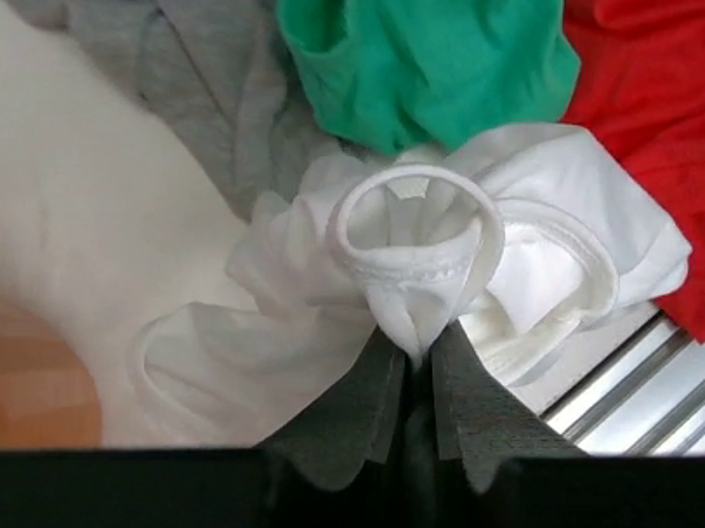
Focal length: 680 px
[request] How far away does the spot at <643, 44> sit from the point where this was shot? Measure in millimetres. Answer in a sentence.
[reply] The z-distance from the camera to the spot at <643, 44> is 329mm.
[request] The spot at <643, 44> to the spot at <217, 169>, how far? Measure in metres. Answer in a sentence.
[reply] The real-world distance between the spot at <643, 44> and the spot at <217, 169> is approximately 0.226m.
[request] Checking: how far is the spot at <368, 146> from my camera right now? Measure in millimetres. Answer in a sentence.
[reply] From the viewpoint of this photo, the spot at <368, 146> is 348mm away.
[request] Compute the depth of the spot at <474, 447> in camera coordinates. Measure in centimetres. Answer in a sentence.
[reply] From the lens, the spot at <474, 447> is about 7.7cm away.
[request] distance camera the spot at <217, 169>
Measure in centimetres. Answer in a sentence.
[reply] From the viewpoint of this photo, the spot at <217, 169> is 35.6cm away.
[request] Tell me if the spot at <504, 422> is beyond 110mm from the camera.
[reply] no
